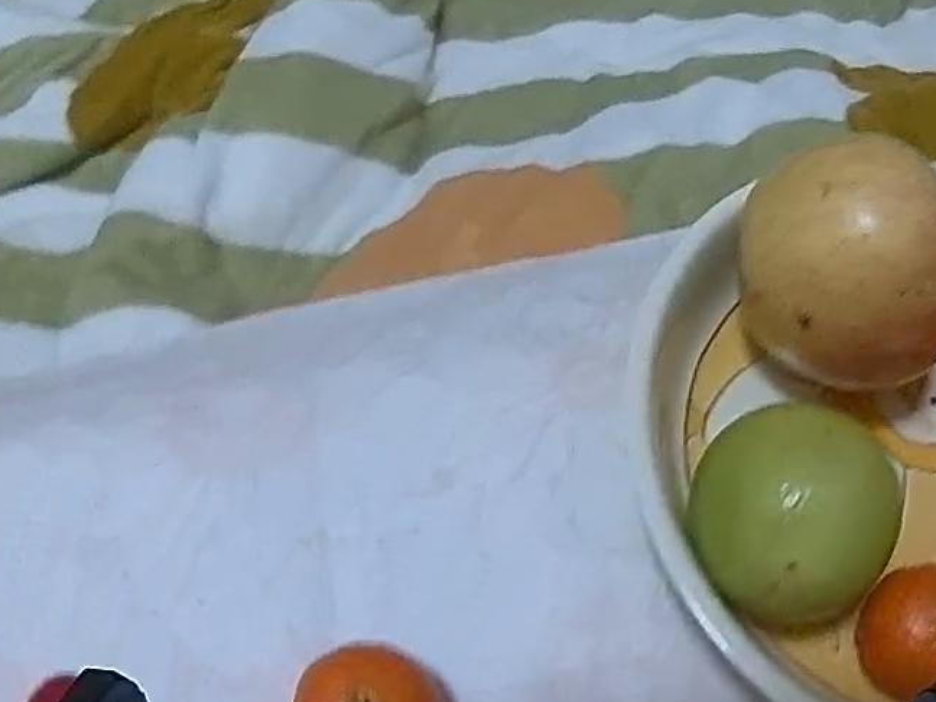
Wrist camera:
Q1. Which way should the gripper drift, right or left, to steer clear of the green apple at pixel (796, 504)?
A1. Left.

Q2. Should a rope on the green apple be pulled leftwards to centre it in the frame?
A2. Yes.

